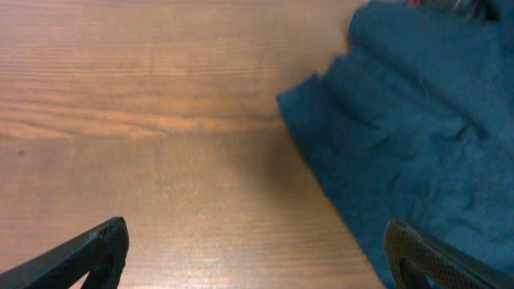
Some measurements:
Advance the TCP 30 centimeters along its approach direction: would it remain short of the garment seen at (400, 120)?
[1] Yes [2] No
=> 2
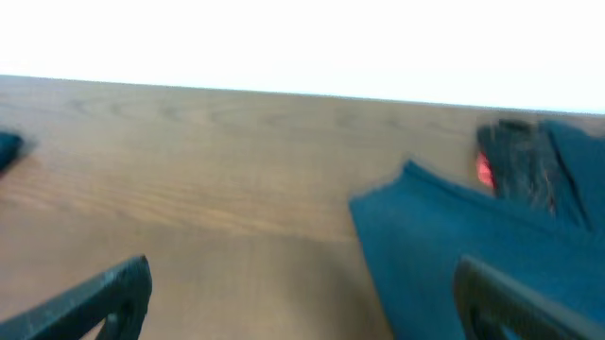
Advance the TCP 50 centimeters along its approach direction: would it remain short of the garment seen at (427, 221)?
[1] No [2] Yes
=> 1
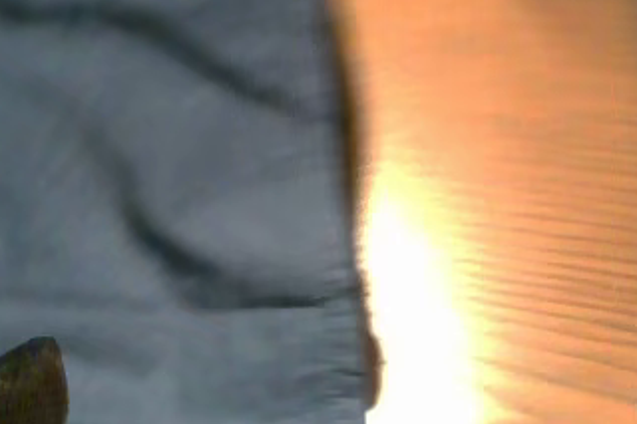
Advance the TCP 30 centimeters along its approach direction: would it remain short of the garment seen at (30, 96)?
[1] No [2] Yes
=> 1
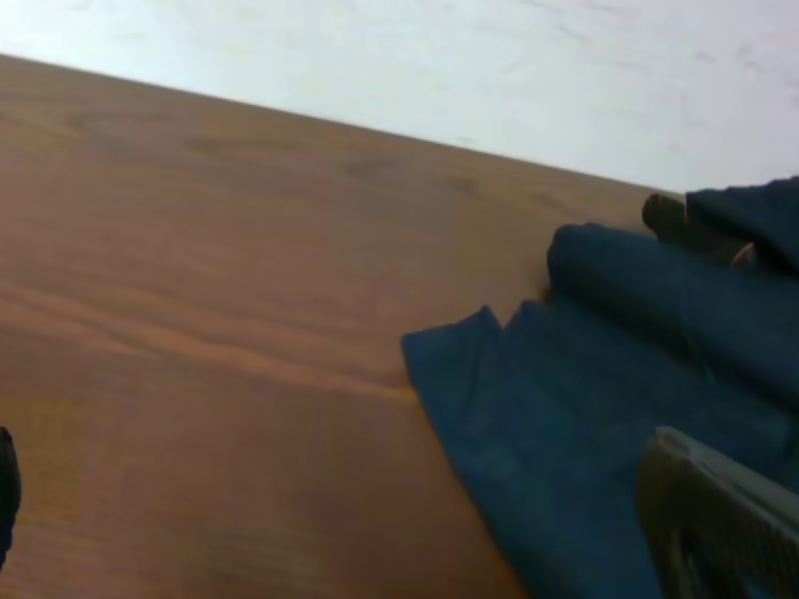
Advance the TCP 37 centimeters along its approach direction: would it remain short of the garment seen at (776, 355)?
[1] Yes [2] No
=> 2
